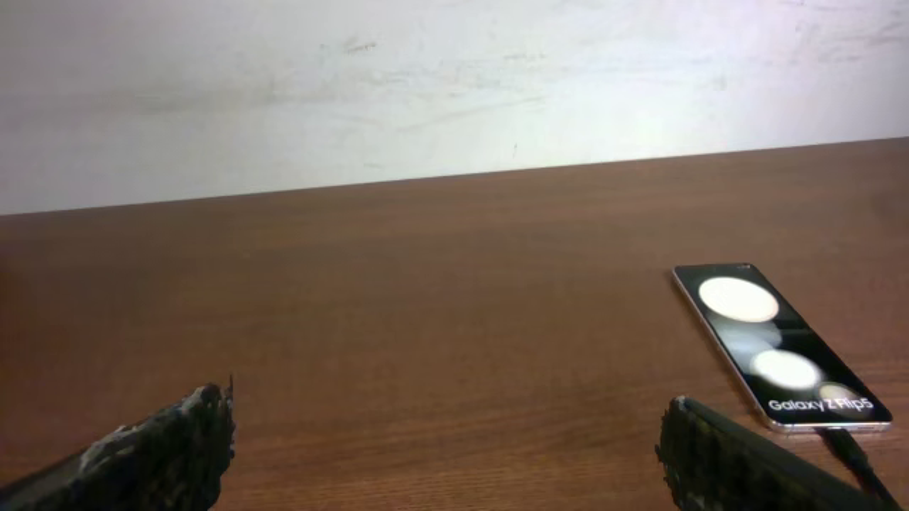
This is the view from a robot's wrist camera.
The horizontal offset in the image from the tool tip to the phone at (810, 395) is 22.7 cm to the right.
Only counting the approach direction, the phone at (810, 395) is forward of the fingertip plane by 15.2 cm.
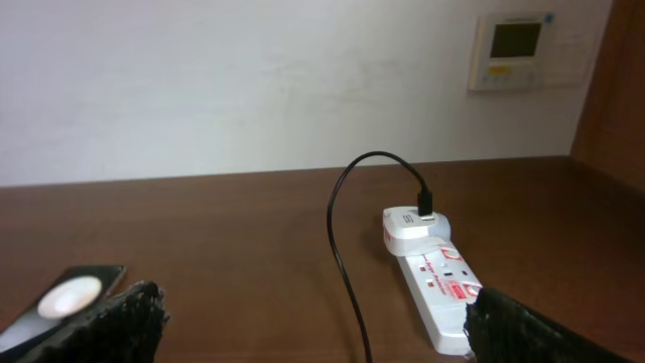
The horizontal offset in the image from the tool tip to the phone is 26.2 cm to the left.
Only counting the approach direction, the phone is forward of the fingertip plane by 20.8 cm.
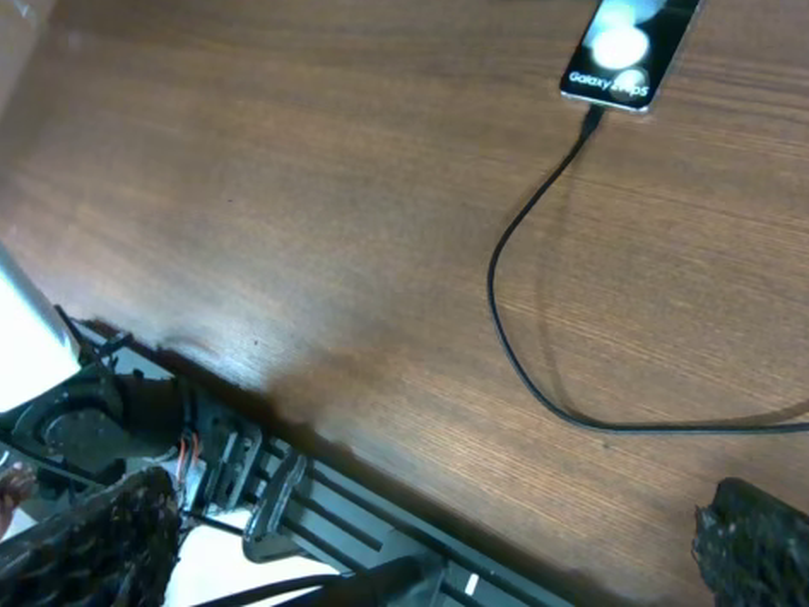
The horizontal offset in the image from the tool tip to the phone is 12.7 cm to the right.
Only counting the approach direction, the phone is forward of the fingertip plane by 36.6 cm.
